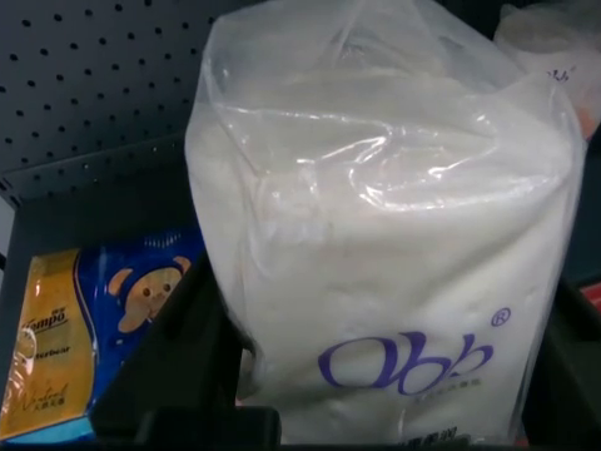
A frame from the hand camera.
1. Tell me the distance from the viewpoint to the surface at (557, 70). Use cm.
Approx. 33.5 cm.
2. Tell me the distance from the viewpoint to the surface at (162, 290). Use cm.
Approx. 30.6 cm.
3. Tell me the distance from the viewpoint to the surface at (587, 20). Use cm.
Approx. 33.8 cm.
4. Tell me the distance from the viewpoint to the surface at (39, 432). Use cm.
Approx. 25.5 cm.
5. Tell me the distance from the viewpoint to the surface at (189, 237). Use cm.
Approx. 33.6 cm.
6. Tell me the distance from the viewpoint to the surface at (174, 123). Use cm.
Approx. 39.3 cm.
